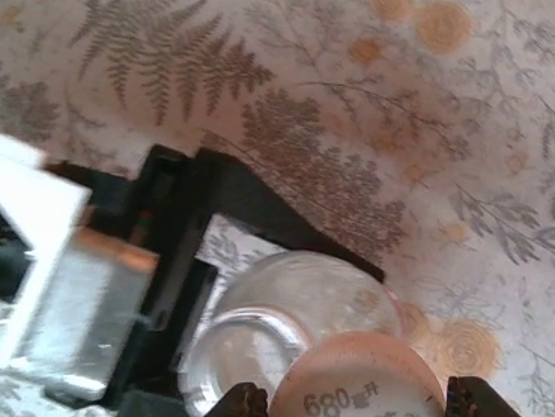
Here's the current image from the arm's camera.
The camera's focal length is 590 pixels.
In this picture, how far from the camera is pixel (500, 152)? Approximately 371 millimeters
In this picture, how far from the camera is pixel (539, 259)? Approximately 356 millimeters
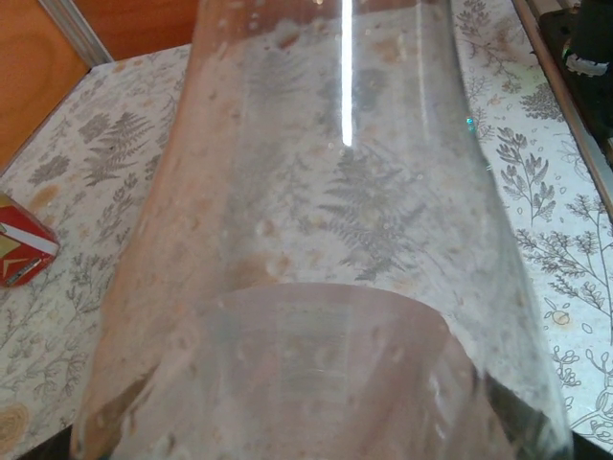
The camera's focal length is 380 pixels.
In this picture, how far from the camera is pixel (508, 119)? Approximately 340 millimeters
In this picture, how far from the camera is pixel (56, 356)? Approximately 310 millimeters
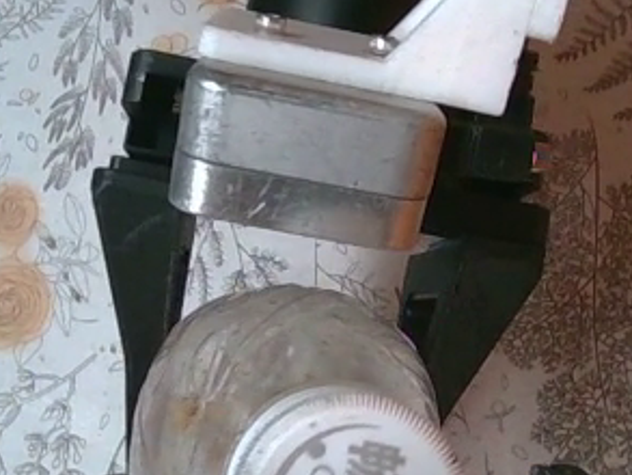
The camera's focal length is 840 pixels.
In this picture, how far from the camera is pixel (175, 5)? Approximately 394 millimeters
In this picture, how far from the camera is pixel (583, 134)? Approximately 372 millimeters
